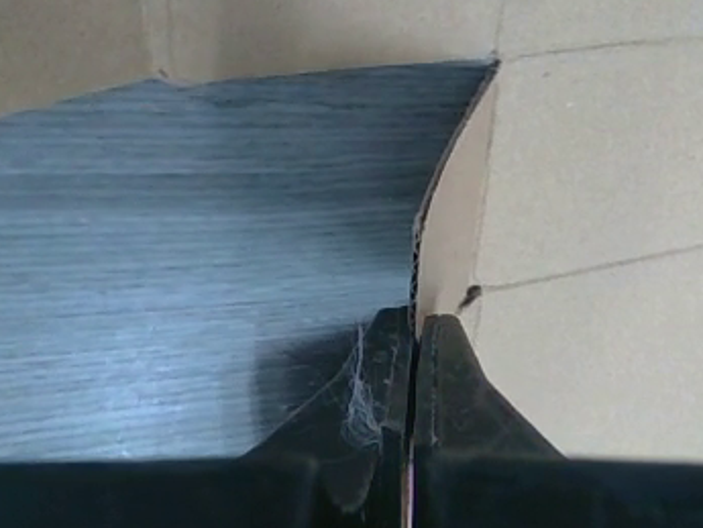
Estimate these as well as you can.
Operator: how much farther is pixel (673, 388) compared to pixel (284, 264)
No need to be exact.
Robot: Close to 3 inches.
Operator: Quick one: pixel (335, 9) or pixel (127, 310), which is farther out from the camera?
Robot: It would be pixel (127, 310).
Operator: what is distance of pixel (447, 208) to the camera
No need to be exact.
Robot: About 6 inches from the camera.
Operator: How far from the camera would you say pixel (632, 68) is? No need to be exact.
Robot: It's about 7 inches away.
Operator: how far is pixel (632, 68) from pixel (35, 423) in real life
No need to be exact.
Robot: 6 inches
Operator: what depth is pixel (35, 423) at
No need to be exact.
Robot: It's 7 inches away.
